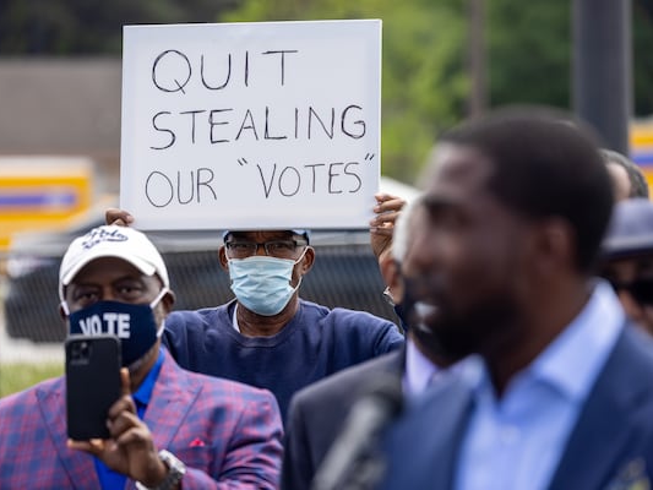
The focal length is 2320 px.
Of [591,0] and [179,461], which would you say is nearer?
[179,461]

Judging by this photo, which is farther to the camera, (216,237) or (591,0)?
(216,237)

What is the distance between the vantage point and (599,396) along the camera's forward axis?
3.68 metres

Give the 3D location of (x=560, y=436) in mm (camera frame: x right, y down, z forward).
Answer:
(372, 304, 3676)

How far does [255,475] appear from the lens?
5.78 meters

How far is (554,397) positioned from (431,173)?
43 cm

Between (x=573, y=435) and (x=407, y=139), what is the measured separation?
5140 centimetres

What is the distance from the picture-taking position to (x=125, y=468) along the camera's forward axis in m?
5.25

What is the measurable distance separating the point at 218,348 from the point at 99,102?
68473mm

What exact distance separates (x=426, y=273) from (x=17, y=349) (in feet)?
47.9

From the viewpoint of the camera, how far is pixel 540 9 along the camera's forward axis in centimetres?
5708

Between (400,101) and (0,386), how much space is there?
3708 centimetres

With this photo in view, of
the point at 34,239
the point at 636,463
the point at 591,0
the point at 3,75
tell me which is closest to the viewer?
the point at 636,463

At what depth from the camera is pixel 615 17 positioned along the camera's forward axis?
1374 centimetres

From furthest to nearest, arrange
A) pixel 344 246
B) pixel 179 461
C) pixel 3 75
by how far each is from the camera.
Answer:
pixel 3 75 → pixel 344 246 → pixel 179 461

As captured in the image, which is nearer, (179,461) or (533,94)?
(179,461)

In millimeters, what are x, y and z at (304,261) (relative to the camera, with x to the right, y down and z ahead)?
(-78, 58, 8149)

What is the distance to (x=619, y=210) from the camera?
4.73 meters

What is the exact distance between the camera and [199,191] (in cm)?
794

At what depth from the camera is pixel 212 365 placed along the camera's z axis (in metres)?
7.46

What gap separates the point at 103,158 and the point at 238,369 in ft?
221

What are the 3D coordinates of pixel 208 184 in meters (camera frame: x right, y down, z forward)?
(-0.40, -0.21, 7.95)

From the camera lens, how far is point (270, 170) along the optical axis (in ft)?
26.0
